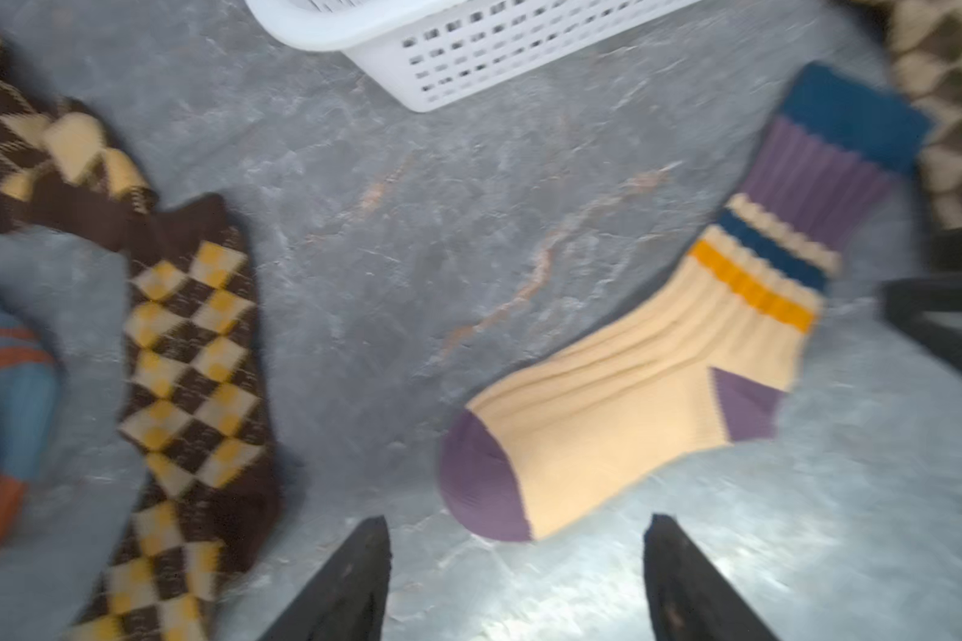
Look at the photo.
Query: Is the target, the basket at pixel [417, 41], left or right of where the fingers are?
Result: left
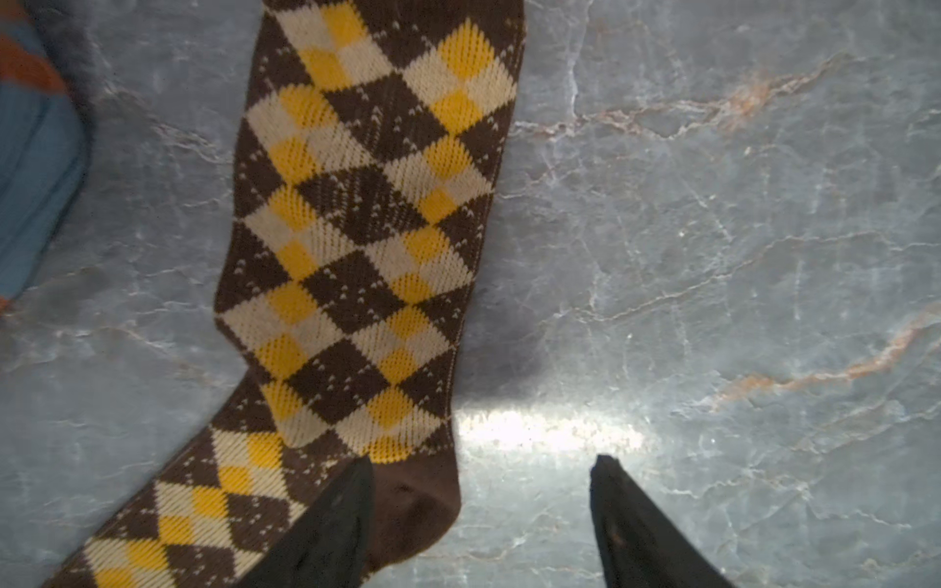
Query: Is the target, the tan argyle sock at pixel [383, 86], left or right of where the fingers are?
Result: left
